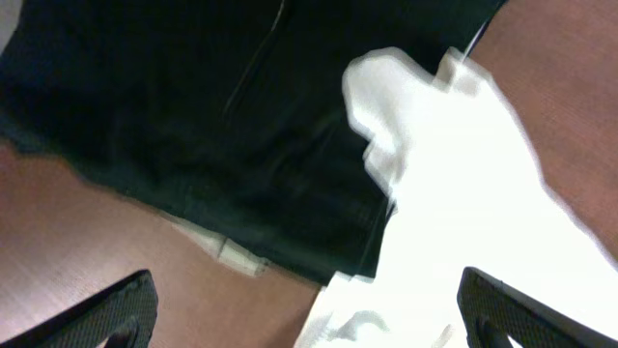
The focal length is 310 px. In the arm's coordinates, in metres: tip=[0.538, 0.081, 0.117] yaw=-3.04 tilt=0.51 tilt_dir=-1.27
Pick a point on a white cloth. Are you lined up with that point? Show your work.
White cloth: at (481, 217)
Going straight down, the gripper lands at: (323, 242)
Offset right in the picture ≈ 0.101 m
Offset up in the picture ≈ 0.011 m
Picture right, in the arm's axes = (cos(yaw), sin(yaw)) = (cos(-3.04), sin(-3.04)) = (-0.995, -0.101)
Picture up, in the arm's axes = (-sin(yaw), cos(yaw)) = (0.101, -0.995)
Move = offset right * picture right + offset up * picture up = 0.101 * (-0.995, -0.101) + 0.011 * (0.101, -0.995) = (-0.099, -0.021) m
New position = tip + move = (0.538, 0.081) + (-0.099, -0.021) = (0.439, 0.060) m
Length of the move = sqrt((-0.099)^2 + (-0.021)^2) = 0.101 m
Lined up (within 0.02 m)? 0.101 >= 0.02, so no
